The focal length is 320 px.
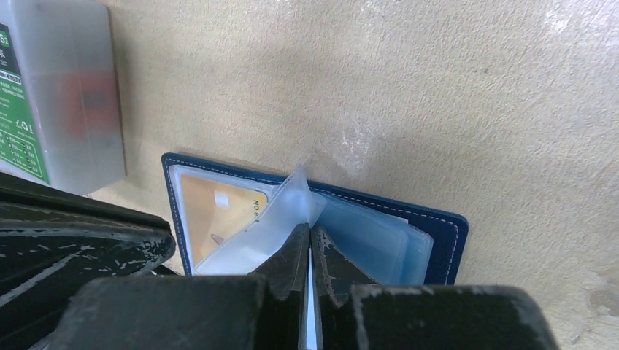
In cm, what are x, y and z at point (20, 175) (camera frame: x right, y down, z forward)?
(-17.2, -0.2, 18.3)

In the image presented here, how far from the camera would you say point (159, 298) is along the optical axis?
3.2cm

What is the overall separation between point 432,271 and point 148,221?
0.388 feet

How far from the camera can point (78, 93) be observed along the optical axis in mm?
163

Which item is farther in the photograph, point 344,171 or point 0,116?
point 0,116

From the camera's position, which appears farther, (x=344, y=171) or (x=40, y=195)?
(x=344, y=171)

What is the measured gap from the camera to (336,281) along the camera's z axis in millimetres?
79

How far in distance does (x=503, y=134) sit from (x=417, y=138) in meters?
0.029

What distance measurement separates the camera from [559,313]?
4.75 inches

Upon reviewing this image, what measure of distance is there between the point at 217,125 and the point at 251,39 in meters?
0.047

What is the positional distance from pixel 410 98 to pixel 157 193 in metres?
0.167

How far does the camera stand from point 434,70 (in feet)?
0.359

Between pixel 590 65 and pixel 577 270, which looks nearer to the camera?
pixel 590 65

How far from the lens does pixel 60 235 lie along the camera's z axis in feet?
0.314

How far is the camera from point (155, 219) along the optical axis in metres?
0.132

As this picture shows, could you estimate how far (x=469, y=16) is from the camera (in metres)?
0.100

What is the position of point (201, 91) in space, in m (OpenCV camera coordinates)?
(-0.057, -0.044, 0.157)
